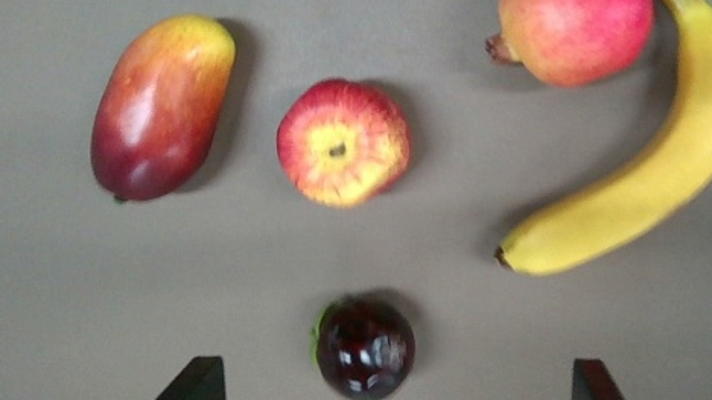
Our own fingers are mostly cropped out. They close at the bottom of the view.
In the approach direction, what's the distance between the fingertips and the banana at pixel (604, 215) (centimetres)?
16.5
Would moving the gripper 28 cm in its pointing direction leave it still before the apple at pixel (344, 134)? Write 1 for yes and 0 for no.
0
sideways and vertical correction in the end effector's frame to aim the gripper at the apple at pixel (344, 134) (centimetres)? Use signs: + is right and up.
[-3.7, +6.7]
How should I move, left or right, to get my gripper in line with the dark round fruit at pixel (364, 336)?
left
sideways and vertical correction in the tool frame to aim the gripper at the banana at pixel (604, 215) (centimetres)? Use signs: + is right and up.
[+10.4, +2.1]
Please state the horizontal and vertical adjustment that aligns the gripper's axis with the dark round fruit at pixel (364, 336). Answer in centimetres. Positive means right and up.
[-3.1, -5.1]
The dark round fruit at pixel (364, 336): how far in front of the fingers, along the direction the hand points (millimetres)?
173
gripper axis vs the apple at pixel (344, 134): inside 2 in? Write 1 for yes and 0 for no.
0
